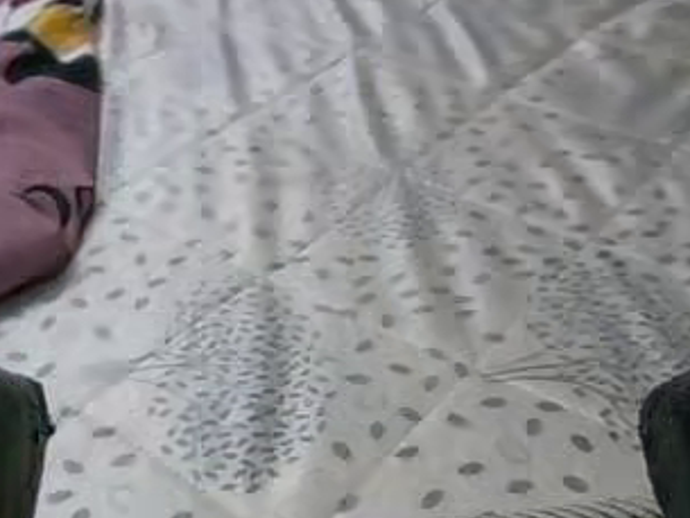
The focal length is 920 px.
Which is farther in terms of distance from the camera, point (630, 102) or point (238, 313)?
point (630, 102)

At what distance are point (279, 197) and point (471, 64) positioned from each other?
0.176 metres

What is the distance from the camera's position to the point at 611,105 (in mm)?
506

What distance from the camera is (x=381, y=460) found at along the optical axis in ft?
0.988

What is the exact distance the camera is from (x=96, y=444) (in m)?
0.300

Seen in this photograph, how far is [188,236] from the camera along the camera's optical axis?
1.312 ft

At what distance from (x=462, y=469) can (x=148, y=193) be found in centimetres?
20.6

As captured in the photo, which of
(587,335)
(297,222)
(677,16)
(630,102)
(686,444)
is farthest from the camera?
(677,16)

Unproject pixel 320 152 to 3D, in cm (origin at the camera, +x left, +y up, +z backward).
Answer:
(1.3, 5.1, -46.0)

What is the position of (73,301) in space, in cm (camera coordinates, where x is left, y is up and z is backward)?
(10.8, -1.7, -36.0)

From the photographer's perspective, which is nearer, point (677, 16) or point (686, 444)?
point (686, 444)

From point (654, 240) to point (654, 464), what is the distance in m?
0.316

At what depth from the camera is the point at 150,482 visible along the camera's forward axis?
28.9cm

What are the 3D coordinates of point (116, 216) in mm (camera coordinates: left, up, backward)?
(102, 19, -409)

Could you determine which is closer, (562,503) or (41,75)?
(562,503)

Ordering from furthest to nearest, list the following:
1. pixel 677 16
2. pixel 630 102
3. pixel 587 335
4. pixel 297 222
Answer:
pixel 677 16, pixel 630 102, pixel 297 222, pixel 587 335

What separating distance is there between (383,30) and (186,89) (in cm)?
13.7

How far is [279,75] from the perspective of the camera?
526 mm

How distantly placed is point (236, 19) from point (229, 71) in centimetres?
7.3

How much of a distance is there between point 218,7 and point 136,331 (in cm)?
31.5

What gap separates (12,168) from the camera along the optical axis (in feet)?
1.289

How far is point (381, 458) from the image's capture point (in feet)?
0.991

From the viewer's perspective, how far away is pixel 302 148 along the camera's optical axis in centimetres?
46.2
